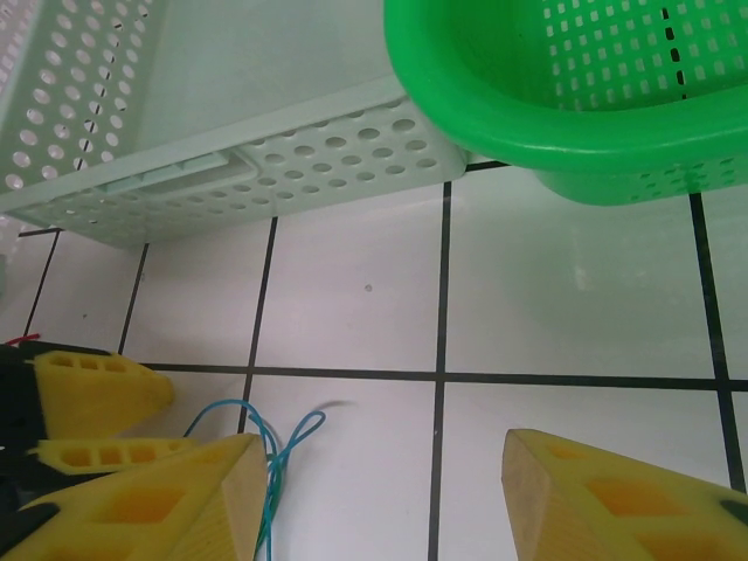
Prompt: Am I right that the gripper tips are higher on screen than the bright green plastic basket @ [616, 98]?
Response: No.

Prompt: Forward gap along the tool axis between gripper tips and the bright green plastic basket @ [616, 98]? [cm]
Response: Approx. 14.8 cm.

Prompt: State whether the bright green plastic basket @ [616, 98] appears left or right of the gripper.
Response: Right.

